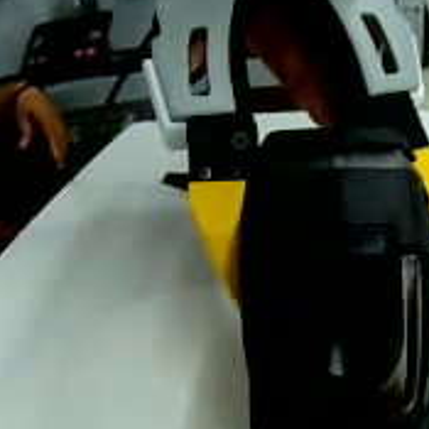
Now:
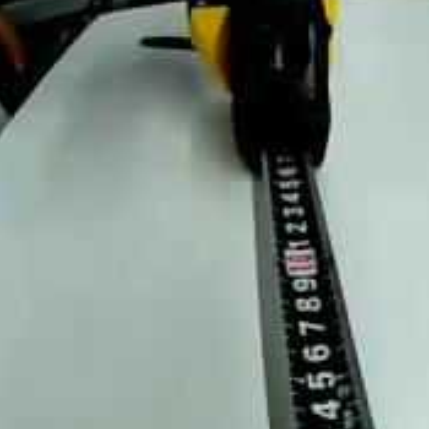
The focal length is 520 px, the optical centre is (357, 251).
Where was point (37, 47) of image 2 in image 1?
[80, 140]
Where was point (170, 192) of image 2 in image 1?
out of view
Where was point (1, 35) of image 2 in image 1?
[41, 119]
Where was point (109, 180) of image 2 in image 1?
out of view
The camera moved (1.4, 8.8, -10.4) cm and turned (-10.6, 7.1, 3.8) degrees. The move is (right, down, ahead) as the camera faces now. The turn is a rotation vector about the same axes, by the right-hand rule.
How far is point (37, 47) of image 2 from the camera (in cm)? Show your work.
In image 1: (80, 140)
Lens distortion: too large to triangulate
Depth ≈ 92.6 cm
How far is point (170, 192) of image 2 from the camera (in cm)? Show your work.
In image 1: out of view, so can't triangulate
Depth ≈ 24.0 cm
